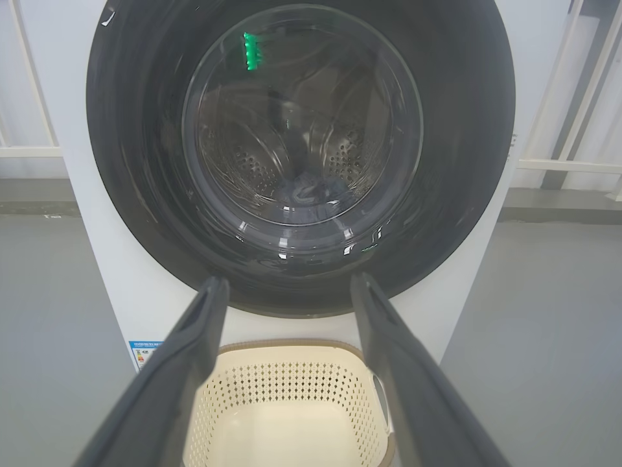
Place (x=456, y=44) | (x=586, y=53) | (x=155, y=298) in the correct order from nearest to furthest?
(x=456, y=44) < (x=155, y=298) < (x=586, y=53)

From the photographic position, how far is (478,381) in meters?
0.646

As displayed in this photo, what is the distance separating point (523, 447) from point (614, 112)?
154.9cm

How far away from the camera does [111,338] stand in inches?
26.39

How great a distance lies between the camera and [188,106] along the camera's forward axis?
1.193ft

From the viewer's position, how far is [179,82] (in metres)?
0.343

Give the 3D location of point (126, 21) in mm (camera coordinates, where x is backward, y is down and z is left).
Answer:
(-284, -202, 176)

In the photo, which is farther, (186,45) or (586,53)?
(586,53)

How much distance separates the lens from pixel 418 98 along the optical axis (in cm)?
36.2

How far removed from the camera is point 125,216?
0.381m

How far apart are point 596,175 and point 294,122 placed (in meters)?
1.780

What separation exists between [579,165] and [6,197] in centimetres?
231.0

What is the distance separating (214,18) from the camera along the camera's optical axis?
309 millimetres

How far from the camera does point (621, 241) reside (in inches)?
48.93

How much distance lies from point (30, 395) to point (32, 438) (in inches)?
3.69

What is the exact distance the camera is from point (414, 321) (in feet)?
1.825

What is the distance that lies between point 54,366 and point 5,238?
1.820ft

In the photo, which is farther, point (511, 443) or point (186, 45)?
point (511, 443)

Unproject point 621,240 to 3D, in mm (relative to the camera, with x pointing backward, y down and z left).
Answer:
(-1254, 27, -1227)

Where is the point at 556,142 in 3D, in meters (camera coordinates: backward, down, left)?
(-1.441, -0.413, -1.116)

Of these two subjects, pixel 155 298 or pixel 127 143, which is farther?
pixel 155 298

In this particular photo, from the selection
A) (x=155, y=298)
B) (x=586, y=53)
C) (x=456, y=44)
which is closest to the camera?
(x=456, y=44)

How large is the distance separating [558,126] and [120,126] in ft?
5.662
